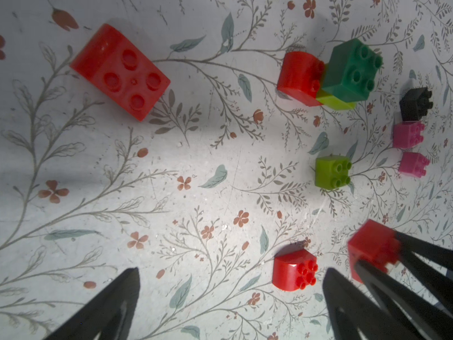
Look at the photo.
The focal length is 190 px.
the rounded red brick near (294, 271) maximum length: 5.3 centimetres
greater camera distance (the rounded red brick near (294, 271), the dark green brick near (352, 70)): the rounded red brick
